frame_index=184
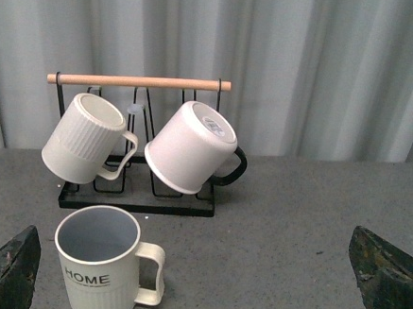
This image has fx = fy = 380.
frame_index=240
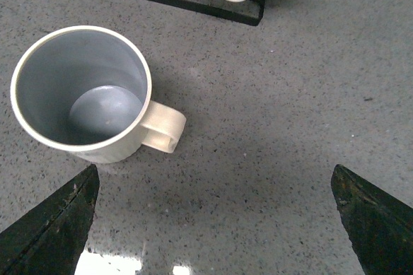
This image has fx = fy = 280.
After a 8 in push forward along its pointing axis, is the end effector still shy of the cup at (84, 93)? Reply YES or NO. NO
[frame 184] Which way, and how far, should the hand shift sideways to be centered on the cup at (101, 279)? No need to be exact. left: 2 in
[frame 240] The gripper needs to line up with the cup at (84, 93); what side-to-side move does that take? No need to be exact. left: 4 in
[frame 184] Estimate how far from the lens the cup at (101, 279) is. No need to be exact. approx. 14 in
